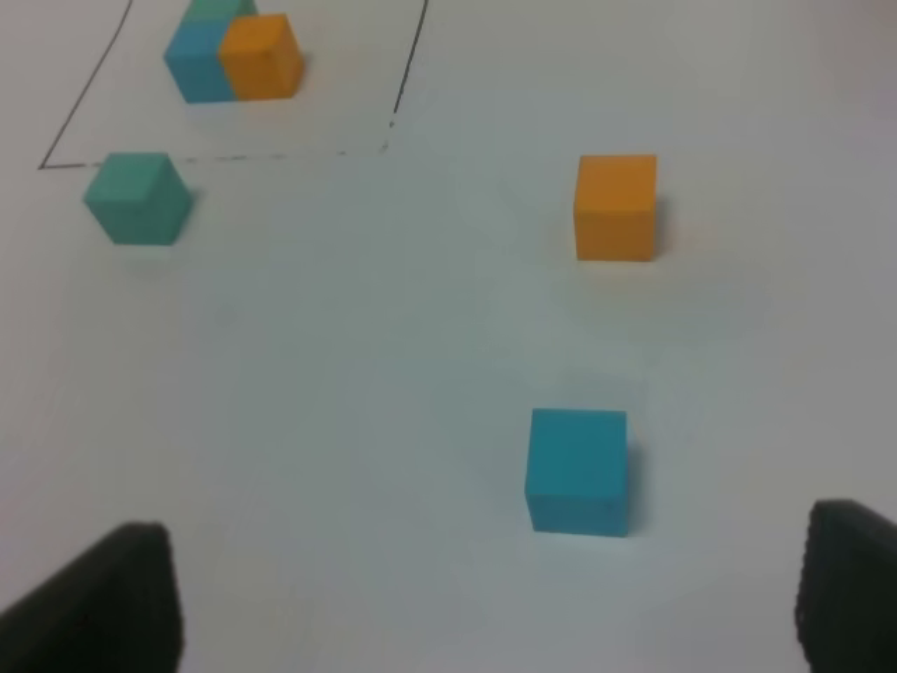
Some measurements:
[request] Which way should the wrist camera pan, right or left, to bring the loose orange cube seen at (615, 208) to the middle of the image?
[reply] right
[request] With y growing downward, would a filter keeping objects whose y is smaller than the y of the loose blue cube seen at (578, 471) keep the loose orange cube seen at (615, 208)?
[reply] yes
